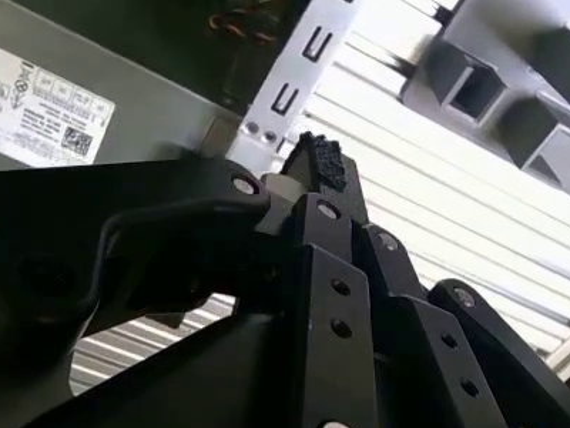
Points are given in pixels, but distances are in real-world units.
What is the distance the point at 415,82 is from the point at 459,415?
311 mm

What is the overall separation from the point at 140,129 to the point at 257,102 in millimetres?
52

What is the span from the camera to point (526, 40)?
33.9 centimetres

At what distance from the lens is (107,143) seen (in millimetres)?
221

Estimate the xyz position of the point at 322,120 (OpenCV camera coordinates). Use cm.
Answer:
(2.6, -6.3, 37.9)

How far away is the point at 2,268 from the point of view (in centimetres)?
6.8

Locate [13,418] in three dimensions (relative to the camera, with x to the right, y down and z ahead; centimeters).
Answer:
(-3.0, 2.3, 6.5)

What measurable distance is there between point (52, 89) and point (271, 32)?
116 millimetres

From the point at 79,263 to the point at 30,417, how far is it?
0.062ft

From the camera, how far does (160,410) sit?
66mm

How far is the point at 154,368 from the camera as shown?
0.233ft

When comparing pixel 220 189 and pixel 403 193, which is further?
pixel 403 193

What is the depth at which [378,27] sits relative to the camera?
0.343 metres

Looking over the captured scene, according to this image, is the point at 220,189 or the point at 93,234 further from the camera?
the point at 220,189

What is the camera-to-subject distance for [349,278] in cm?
9.6

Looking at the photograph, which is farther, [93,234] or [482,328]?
[482,328]

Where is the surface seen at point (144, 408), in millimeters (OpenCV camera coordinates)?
(-16, 22, 65)

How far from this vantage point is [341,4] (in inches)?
6.84

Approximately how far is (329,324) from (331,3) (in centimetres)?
12.3

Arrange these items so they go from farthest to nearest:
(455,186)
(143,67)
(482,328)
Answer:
(455,186)
(143,67)
(482,328)

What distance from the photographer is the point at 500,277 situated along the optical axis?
452 mm

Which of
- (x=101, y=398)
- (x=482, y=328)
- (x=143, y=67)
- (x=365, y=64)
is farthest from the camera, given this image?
(x=365, y=64)

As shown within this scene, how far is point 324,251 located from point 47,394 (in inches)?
1.90
